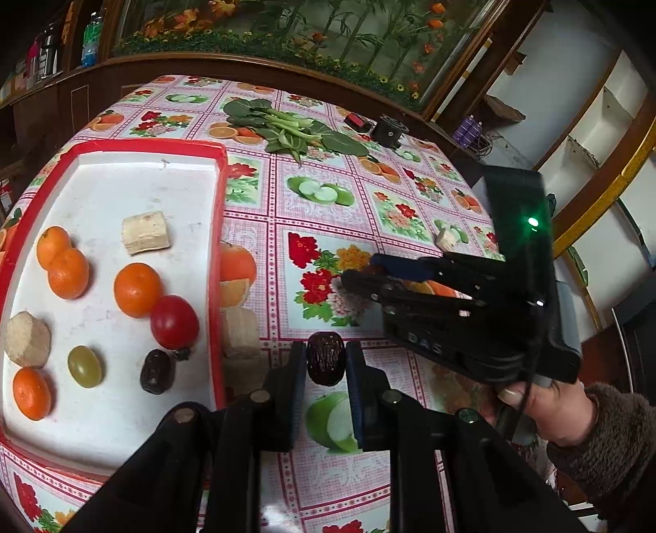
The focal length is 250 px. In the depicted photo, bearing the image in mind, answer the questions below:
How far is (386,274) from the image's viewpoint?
217 millimetres

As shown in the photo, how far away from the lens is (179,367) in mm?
134

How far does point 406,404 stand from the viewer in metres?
0.070

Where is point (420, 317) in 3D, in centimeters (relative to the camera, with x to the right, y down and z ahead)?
(5.2, 1.9, 12.9)

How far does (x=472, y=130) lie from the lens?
112.4 cm

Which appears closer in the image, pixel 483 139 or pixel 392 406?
pixel 392 406

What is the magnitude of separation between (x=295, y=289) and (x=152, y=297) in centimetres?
11.1

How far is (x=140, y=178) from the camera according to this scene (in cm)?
19.3

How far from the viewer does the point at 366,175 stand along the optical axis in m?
0.361

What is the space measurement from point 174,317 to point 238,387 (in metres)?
0.060

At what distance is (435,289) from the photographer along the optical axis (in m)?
0.278

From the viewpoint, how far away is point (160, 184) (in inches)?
7.90

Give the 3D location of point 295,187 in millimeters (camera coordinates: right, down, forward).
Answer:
(-33, -110, 276)

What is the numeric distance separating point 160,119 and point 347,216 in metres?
0.329

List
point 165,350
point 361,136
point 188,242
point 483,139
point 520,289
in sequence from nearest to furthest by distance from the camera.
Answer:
point 520,289 < point 165,350 < point 188,242 < point 361,136 < point 483,139

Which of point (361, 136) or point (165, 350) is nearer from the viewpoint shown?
point (165, 350)

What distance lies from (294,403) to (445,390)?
19.3 centimetres

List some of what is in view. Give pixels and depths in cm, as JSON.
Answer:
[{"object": "red tray", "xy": [216, 230], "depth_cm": 17.4}]
